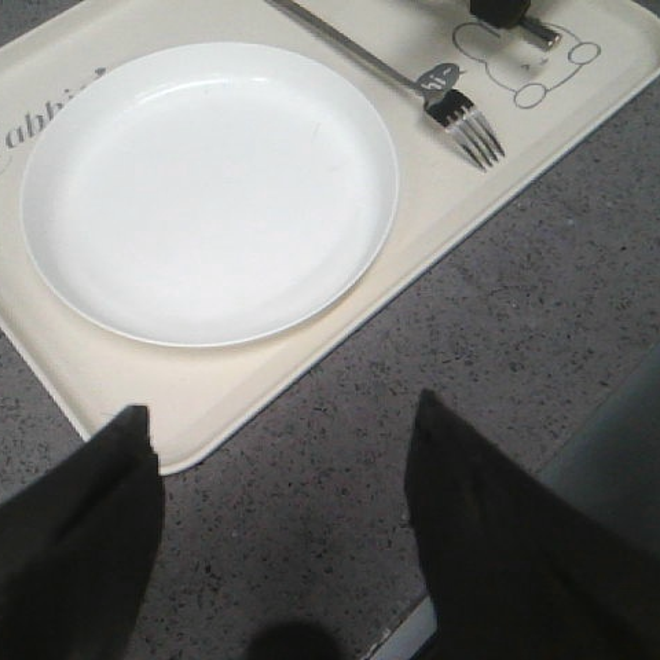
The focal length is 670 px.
Q: The white plate — how wide is it in reality?
A: Around 18.3cm
